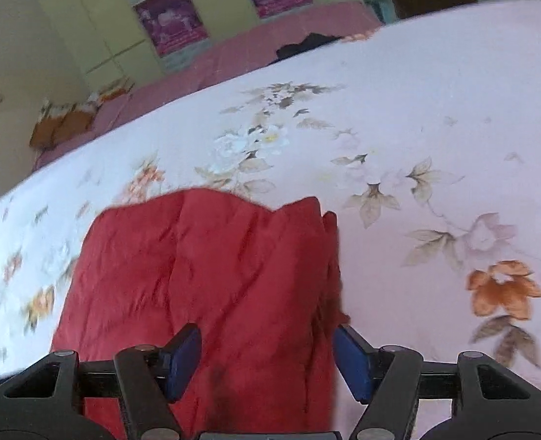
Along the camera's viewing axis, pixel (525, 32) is 45.5 cm out.
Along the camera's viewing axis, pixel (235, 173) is 44.0 cm out.
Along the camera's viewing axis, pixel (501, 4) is 56.5 cm out.
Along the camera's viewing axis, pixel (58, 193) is 62.6 cm out.
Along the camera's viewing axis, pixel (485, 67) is 41.4 cm out.
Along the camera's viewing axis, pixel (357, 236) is 29.9 cm out.
